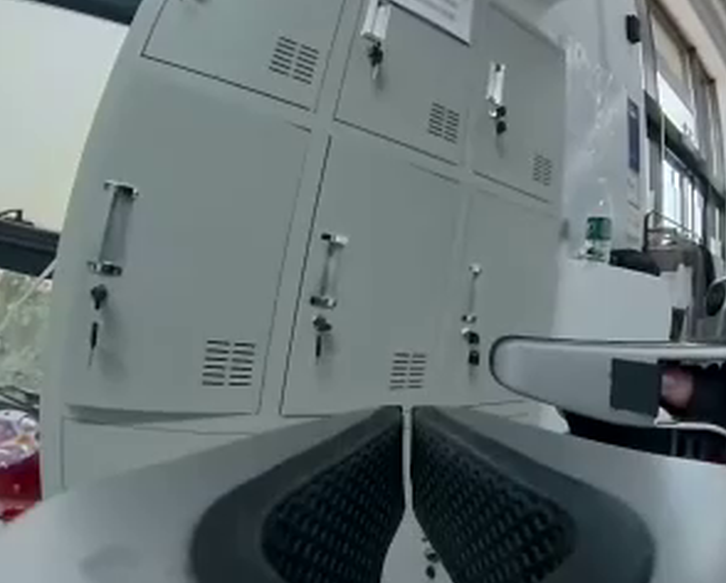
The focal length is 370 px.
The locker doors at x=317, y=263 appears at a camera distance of 21.4 inches.
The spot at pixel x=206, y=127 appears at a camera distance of 17.5 inches.
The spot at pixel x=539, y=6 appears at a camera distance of 53.2 inches.
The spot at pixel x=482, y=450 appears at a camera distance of 3.4 inches.
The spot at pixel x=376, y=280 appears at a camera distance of 23.2 inches.
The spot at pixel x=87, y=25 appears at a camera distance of 33.4 inches.
